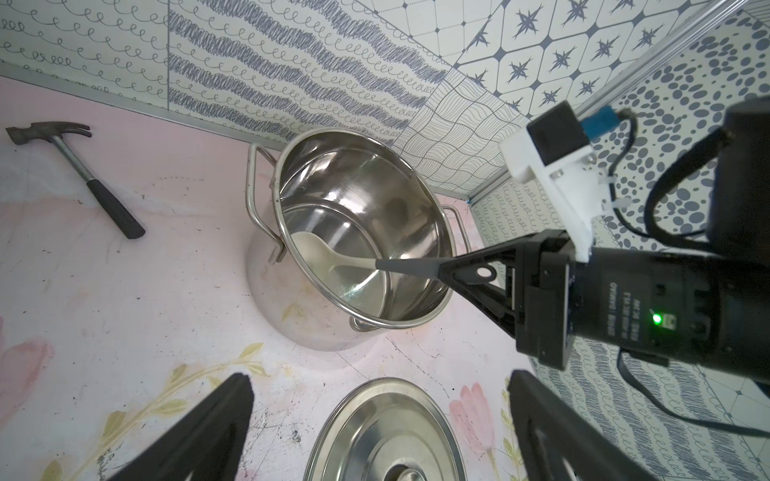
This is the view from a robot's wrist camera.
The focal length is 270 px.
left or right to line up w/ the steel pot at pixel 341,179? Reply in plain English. To center on the steel pot at pixel 341,179, the arm must translate left.
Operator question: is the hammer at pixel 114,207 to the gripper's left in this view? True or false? true
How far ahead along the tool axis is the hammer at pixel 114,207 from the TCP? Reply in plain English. To be level with the hammer at pixel 114,207, the gripper must still advance 23.7 cm.
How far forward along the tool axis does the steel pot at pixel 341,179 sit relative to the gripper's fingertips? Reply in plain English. In the pointing direction, the distance still to close between the jaws and the steel pot at pixel 341,179 is 38.6 cm.
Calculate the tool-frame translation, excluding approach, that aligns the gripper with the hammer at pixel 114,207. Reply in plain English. In gripper coordinates, pointing the fingers straight at the hammer at pixel 114,207 calls for a shift of 31.5 cm left and 3.0 cm down.
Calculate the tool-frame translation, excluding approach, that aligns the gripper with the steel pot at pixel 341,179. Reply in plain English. The alignment correction needed for the steel pot at pixel 341,179 in the tool frame is 6.4 cm left and 4.1 cm down.
